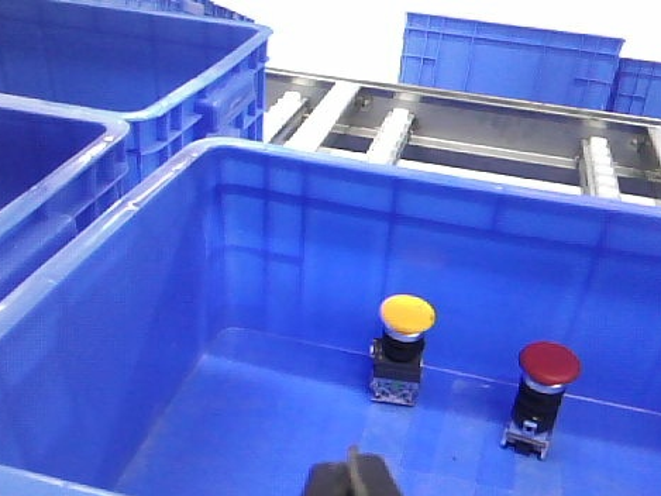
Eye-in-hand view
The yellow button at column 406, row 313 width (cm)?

Roughly 3.6 cm.

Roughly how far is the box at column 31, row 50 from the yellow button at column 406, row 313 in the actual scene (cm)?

roughly 59.8 cm

